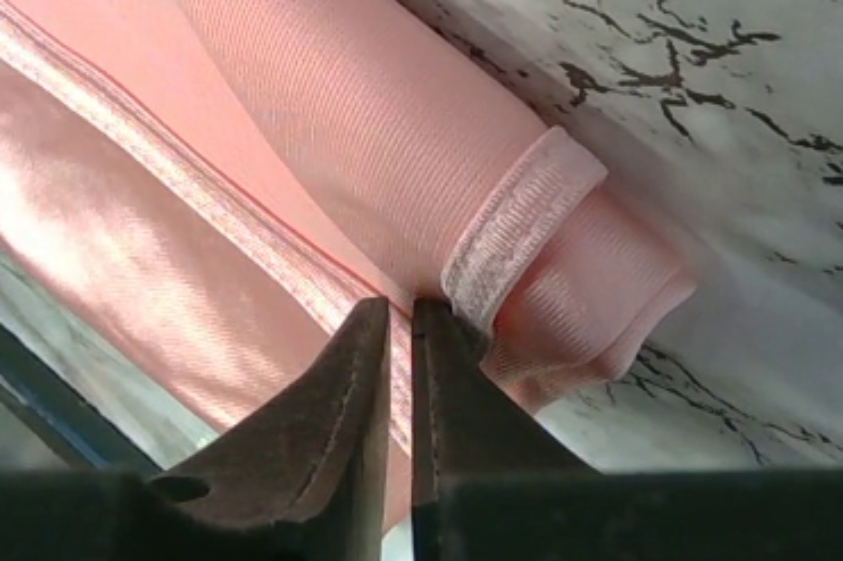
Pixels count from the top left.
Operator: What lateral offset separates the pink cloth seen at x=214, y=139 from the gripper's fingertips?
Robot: 3.2 centimetres left
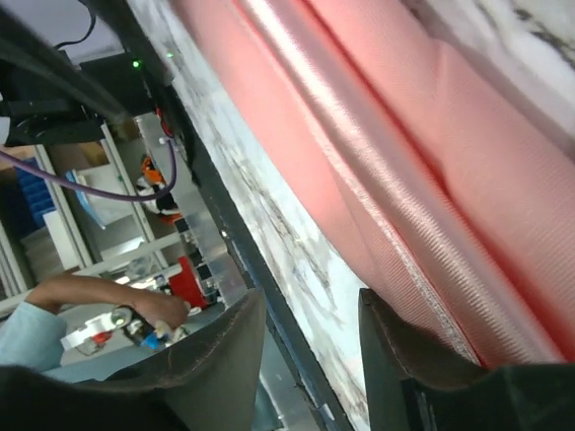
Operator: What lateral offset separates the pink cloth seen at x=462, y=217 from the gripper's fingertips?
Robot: 3.3 centimetres right
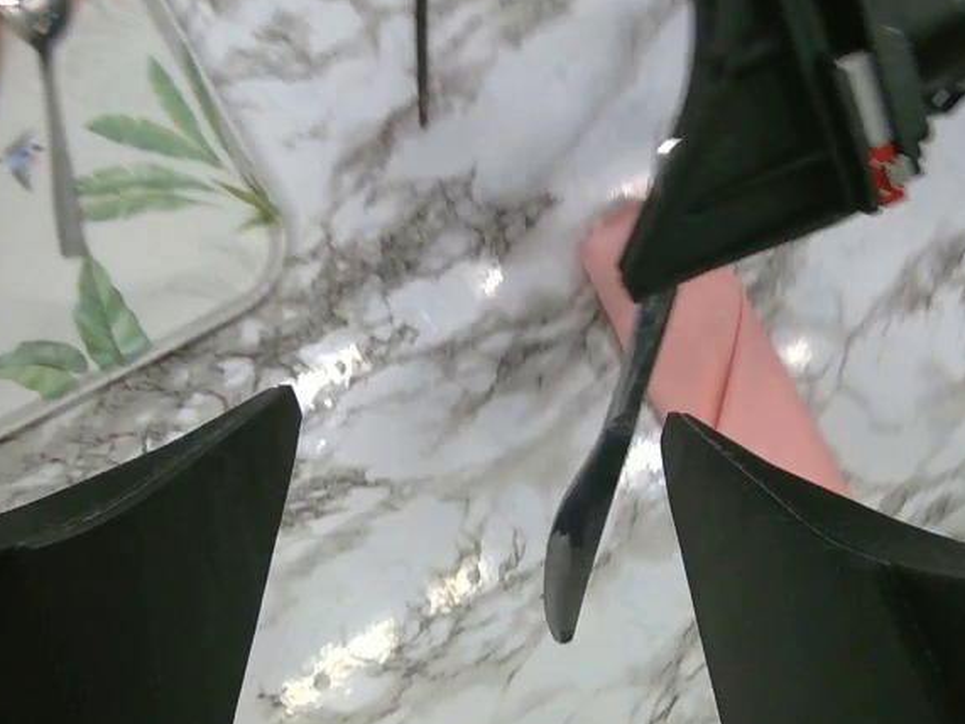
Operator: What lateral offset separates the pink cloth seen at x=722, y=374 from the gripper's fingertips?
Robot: 14.2 centimetres right
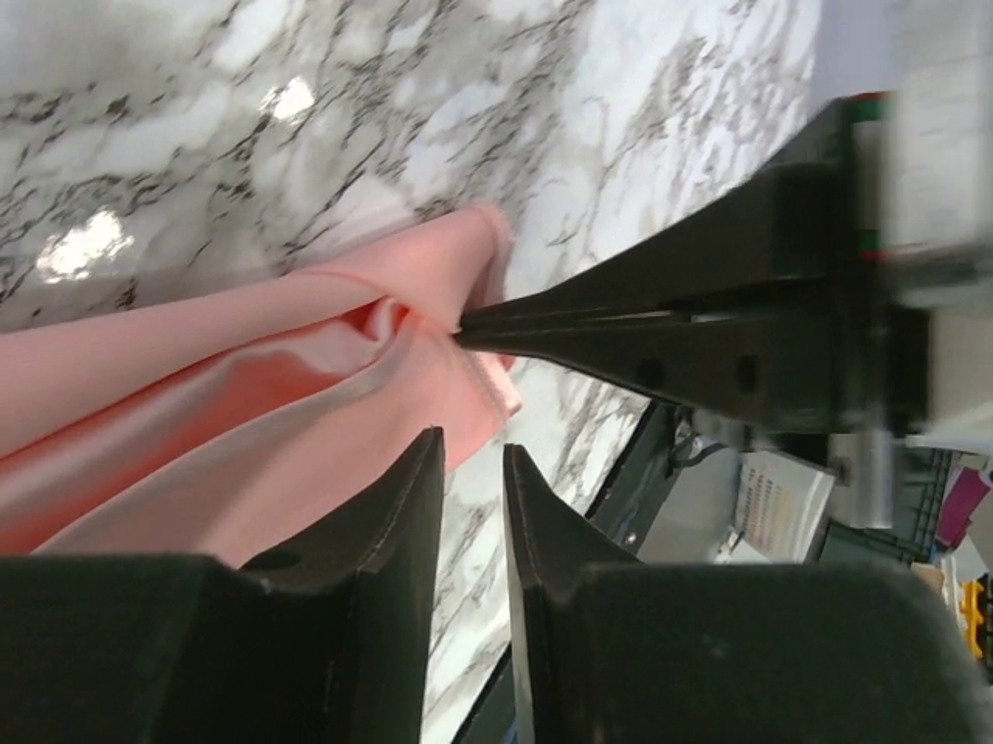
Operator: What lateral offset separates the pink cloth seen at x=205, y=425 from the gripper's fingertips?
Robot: 5.9 centimetres left
